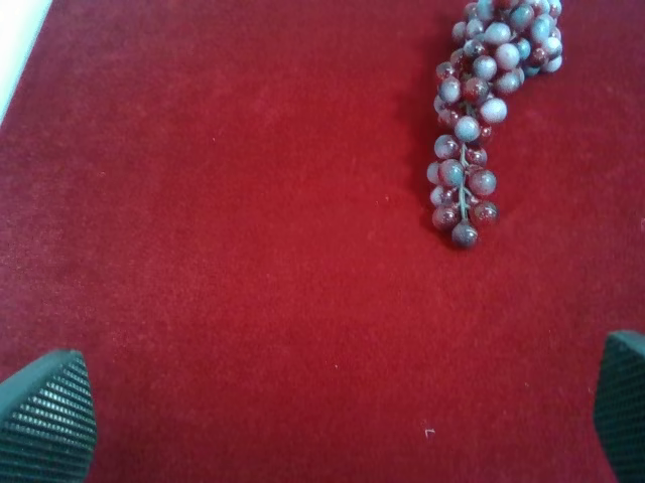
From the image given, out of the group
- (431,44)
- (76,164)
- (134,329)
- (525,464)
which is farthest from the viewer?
(431,44)

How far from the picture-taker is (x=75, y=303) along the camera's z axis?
402mm

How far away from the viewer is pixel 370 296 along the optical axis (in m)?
0.399

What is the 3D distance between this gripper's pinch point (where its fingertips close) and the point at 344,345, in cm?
26.3

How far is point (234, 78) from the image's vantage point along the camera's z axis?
1.689ft

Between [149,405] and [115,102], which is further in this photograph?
[115,102]

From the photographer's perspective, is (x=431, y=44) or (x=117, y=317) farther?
(x=431, y=44)

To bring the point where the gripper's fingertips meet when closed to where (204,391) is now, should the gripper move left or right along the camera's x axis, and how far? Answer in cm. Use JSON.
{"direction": "left", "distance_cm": 7.6}

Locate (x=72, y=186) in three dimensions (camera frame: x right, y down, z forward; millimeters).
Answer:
(-187, -42, 457)

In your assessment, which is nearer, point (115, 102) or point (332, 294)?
point (332, 294)

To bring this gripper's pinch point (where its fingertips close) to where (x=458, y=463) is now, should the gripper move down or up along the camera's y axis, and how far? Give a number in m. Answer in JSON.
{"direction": "down", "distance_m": 0.094}

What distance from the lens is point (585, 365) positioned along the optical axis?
0.372 metres

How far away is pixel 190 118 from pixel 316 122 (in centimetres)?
10.0

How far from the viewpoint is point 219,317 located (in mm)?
393

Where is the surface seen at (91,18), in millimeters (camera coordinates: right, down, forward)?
(-213, -205, 565)

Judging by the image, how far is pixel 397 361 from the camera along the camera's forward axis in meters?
0.374

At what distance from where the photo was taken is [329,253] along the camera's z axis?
0.418 metres

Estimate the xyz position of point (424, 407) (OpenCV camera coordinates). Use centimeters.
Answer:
(5.8, 9.6, 35.9)

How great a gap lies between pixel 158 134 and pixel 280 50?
133 millimetres

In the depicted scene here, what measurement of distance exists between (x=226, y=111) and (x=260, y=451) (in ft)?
0.889

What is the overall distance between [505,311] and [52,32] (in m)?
0.459

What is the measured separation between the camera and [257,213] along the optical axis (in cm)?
43.8

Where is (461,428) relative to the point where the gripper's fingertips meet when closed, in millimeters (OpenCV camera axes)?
(73, 78, 232)

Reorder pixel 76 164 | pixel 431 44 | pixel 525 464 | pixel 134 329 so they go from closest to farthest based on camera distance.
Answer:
1. pixel 525 464
2. pixel 134 329
3. pixel 76 164
4. pixel 431 44

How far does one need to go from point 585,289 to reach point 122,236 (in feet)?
1.023

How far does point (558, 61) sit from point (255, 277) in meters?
0.304

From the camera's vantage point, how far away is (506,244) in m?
0.420
